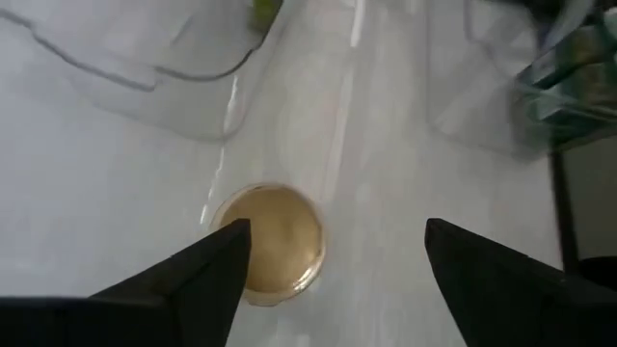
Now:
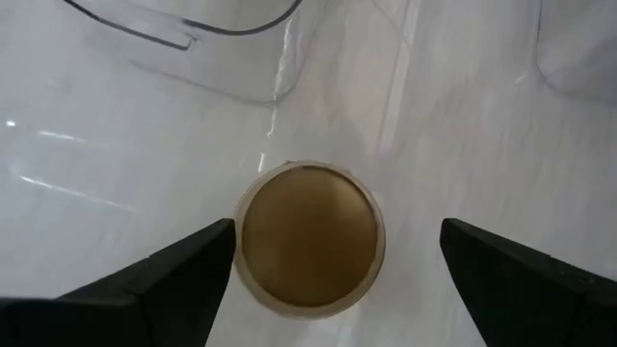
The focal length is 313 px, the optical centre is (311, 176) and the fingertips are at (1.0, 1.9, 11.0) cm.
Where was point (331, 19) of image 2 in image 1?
[273, 77]
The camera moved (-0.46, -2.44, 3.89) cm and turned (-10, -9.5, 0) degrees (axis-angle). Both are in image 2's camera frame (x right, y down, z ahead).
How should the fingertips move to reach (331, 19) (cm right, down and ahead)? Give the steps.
Same point in image 1: (273, 77)
Lens distortion: small
Corrected for the turn = (273, 77) rotated by (10, 9.5, 0) degrees = (324, 14)
Parallax in x = 324 − 331 = -7 px, too small to triangulate
Depth by eye ≈ 25.4 cm
Right of the camera = (x − centre x) × depth / focal length = (331 − 311) × 25.4 / 313 = 1.6 cm
Down from the camera = (y − centre y) × depth / focal length = (19 − 176) × 25.4 / 313 = -12.7 cm
Offset = (right, down, depth) − fingertips = (1.6, -12.7, 25.4) − (1.0, 1.9, 11.0) = (0.6, -14.6, 14.4) cm
Would the fingertips close on that exact spot? no
